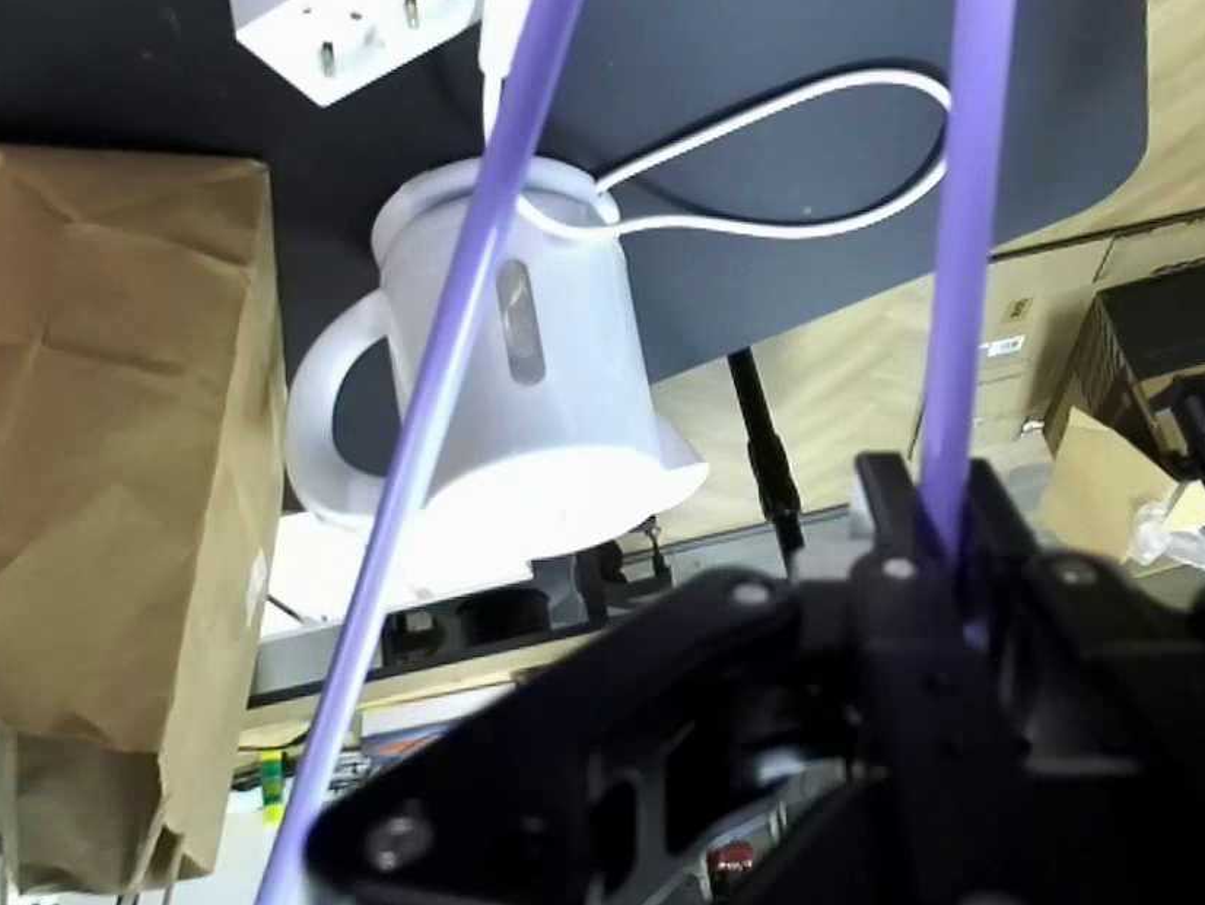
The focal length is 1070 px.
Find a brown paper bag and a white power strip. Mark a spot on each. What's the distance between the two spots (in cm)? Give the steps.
Brown paper bag: pixel (72, 476), depth ≈ 37.7 cm
White power strip: pixel (358, 3), depth ≈ 41.8 cm
Difference across the image ≈ 20.2 cm
Depth difference = 41.8 - 37.7 = 4.1 cm
Distance = √(difference across the image² + depth difference²) = √(20.2² + 4.1²) = 20.6 cm
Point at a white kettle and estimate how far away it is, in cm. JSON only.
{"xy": [582, 381], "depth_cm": 50.7}
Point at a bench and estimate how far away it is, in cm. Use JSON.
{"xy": [1065, 70], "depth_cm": 60.5}
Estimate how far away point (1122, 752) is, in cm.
9.8
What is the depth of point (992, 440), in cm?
316.8
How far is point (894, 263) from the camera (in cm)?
74.2
